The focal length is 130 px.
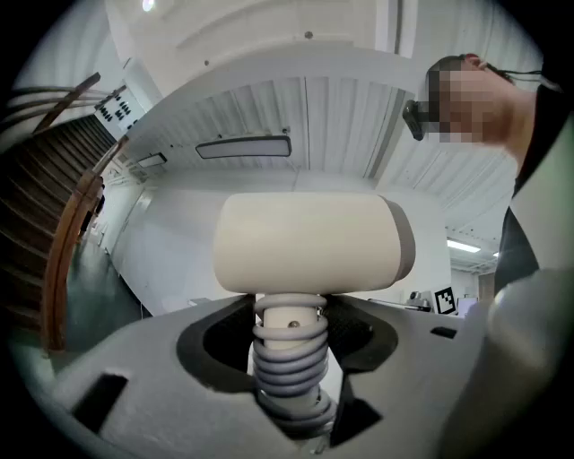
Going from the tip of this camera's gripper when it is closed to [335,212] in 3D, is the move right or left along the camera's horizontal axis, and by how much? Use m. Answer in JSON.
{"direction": "right", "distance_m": 0.020}

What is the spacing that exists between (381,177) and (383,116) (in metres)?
0.64

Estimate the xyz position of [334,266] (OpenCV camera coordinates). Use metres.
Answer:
(0.025, 0.021, 0.068)

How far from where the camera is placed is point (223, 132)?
1.48 m

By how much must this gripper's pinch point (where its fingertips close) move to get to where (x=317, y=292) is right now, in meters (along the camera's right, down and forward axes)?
(0.011, -0.014, -0.034)

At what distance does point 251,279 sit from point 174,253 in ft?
7.16

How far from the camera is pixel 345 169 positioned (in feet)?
5.24

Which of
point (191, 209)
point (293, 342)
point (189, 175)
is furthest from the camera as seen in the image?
point (189, 175)

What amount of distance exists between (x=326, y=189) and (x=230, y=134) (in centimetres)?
145.7

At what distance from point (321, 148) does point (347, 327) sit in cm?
171.8

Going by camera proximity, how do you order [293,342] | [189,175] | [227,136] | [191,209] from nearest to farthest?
[293,342] → [227,136] → [191,209] → [189,175]

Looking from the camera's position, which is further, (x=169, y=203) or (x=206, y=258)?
(x=169, y=203)

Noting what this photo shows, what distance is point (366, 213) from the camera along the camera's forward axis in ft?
0.24

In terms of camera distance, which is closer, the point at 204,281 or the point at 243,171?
the point at 204,281

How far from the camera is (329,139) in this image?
50.82 inches

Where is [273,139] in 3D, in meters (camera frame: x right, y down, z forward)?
(-0.123, -0.798, 1.097)

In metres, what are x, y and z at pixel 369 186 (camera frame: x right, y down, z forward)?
(1.048, -0.506, 1.507)

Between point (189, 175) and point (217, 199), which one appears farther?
point (189, 175)

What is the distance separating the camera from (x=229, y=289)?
0.260 ft

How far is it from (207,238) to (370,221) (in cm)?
182.5

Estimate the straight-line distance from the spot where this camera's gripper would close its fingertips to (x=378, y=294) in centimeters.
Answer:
133.0

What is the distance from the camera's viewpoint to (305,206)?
7.7 centimetres

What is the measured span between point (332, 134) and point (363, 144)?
0.36 meters

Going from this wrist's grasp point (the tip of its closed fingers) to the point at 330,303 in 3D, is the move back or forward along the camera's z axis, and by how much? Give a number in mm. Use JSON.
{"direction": "back", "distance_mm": 30}

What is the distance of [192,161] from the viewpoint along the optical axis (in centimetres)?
215.2

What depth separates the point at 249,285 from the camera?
7.4 centimetres

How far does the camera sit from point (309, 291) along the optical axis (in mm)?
75
